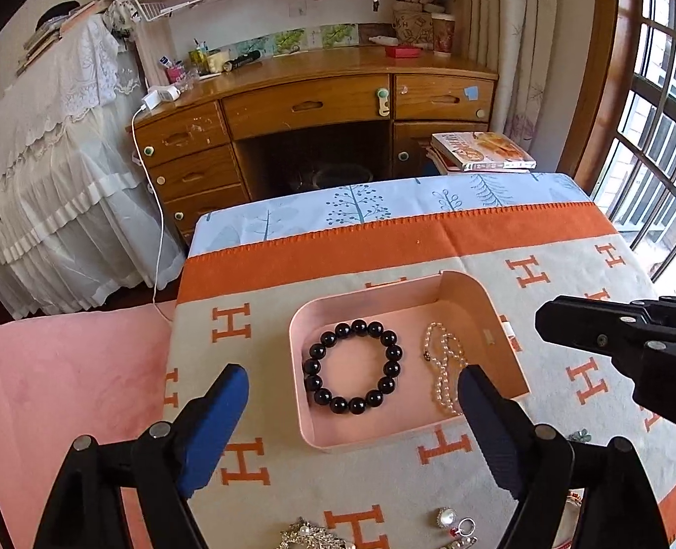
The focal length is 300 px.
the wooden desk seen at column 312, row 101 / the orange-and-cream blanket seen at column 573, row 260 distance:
77.1 cm.
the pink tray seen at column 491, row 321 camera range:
23.9 cm.
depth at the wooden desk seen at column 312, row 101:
77.7 cm.
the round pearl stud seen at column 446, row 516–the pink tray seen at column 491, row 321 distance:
17.2 cm.
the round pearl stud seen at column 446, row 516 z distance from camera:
17.1 cm.
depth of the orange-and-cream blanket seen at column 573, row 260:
31.6 cm.
